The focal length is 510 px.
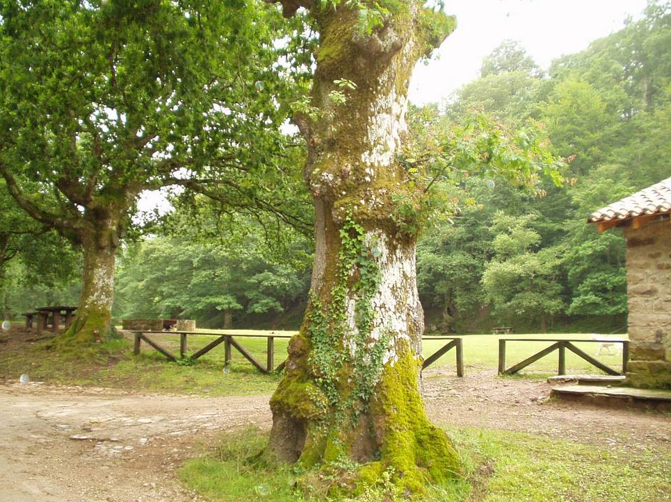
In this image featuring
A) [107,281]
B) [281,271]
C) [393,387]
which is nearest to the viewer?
[393,387]

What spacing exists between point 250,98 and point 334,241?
519cm

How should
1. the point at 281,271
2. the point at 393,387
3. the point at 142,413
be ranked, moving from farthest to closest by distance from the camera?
the point at 281,271 → the point at 142,413 → the point at 393,387

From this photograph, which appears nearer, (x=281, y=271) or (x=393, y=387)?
(x=393, y=387)

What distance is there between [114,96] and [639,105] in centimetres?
3754

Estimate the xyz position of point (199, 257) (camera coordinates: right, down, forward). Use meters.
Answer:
(-10.57, 0.54, 39.34)

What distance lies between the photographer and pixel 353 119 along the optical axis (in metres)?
5.62

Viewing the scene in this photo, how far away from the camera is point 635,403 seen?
814 centimetres

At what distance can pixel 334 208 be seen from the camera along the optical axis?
533cm

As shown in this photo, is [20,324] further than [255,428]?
Yes

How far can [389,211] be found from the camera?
17.3ft

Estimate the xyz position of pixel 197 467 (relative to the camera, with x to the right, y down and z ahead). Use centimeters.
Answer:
(-141, 222, 518)

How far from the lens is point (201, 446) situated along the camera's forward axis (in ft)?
19.8

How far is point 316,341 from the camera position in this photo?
521 centimetres

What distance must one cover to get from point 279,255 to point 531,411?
9762 millimetres

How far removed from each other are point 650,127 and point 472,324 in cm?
1797

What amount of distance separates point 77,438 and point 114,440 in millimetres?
522

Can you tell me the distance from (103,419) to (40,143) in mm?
5444

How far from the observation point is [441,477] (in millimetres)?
4513

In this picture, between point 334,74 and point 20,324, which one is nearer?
point 334,74

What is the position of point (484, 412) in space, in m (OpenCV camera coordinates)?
(2.40, 2.60, 8.18)

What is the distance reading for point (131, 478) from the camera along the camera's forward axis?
500 cm

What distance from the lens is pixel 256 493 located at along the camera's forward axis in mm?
4468
